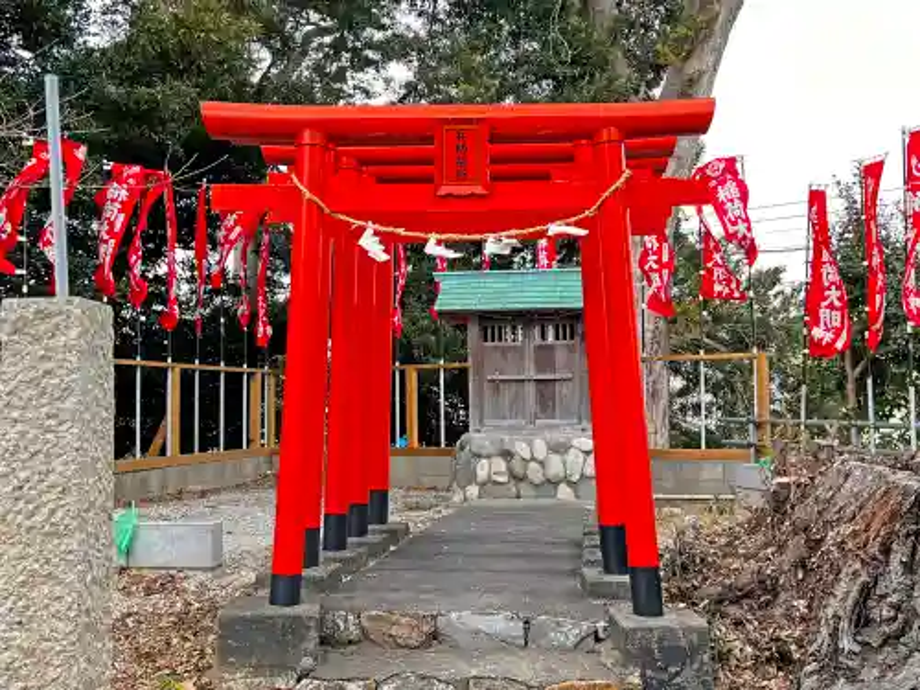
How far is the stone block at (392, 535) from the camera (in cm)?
744.5
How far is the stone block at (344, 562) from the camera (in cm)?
607.8
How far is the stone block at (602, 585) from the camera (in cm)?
525.0
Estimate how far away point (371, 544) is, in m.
6.807
